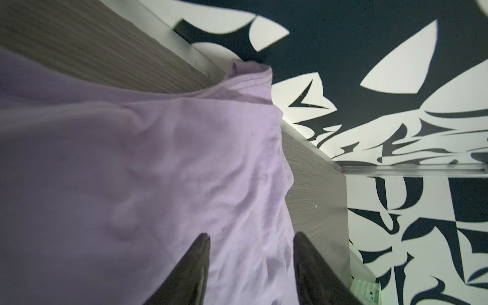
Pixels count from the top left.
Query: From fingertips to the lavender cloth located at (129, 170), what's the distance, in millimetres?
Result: ~79 mm
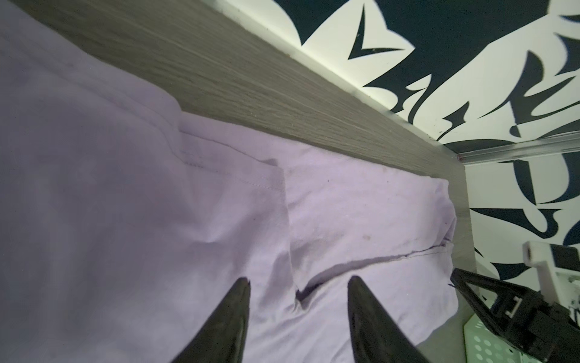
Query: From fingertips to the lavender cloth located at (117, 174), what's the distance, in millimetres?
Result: ~114 mm
